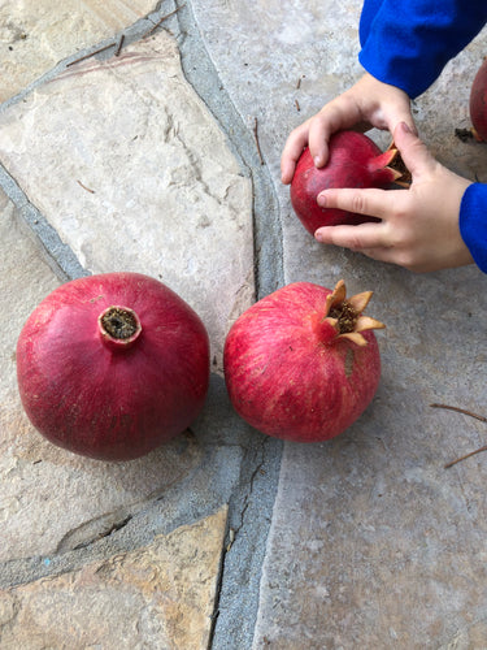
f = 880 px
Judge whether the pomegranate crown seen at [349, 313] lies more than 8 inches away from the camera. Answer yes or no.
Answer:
Yes
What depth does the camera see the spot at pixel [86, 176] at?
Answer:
Somewhere near 23 inches.
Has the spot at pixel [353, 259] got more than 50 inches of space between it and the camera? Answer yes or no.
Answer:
No
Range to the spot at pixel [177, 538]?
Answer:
20 inches or so.
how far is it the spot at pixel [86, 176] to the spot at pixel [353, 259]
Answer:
They're about 7 inches apart.
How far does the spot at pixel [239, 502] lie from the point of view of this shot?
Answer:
That's 20 inches.
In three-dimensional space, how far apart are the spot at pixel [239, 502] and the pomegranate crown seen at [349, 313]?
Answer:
Just about 5 inches.
